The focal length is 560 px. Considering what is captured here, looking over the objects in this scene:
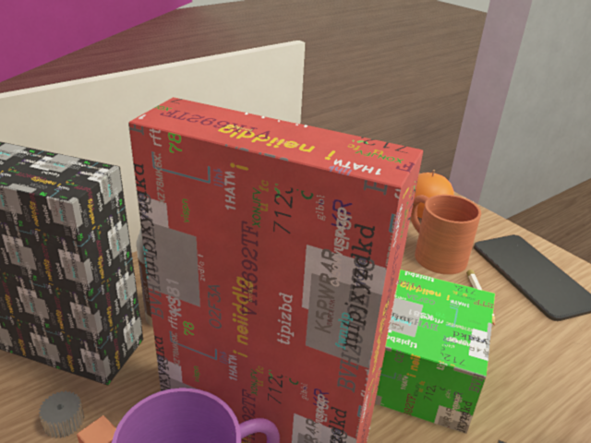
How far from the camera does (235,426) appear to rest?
409 mm

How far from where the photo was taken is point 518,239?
797mm

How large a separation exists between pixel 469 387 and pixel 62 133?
725 millimetres

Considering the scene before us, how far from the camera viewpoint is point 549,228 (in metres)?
2.27

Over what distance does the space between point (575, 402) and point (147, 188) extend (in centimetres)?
46.9

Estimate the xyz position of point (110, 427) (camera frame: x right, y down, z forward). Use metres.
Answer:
(-0.161, 0.180, 0.483)

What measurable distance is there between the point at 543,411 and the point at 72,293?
0.46 metres

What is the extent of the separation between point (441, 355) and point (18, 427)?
15.45 inches

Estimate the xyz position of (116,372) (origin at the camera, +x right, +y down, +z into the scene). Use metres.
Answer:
(-0.182, 0.154, 0.564)

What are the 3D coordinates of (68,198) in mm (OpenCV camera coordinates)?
(-181, -18, 441)

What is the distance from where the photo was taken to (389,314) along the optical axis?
0.41 m

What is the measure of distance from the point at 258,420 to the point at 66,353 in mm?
232

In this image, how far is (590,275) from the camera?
75.0cm

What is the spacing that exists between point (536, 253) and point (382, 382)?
0.35m

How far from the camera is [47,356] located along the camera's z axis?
1.839 feet

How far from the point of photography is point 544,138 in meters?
2.18

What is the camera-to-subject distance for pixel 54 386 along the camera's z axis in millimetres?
549

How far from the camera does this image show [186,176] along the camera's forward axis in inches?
14.59
